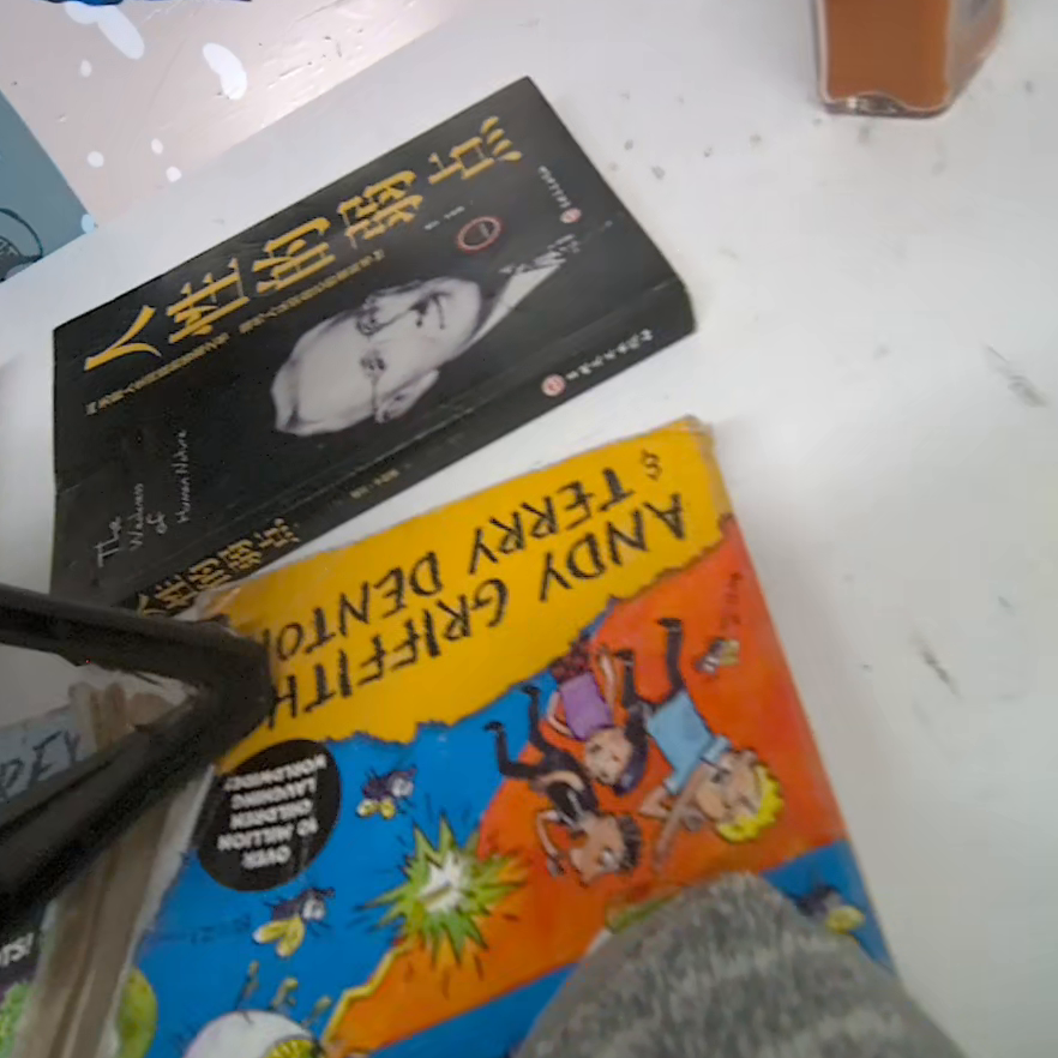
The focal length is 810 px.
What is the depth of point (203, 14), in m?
0.38
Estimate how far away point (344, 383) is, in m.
0.22
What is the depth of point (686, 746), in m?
0.13
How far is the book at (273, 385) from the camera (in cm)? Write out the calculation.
True size: about 18.0 cm
Edge pixels: (57, 501), (619, 200)
Apparent size = sqrt((619 - 57)^2 + (501 - 200)^2) = 638 px
Depth = focal length * true size / apparent size = 810 * 18.0 / 638 = 22.9 cm
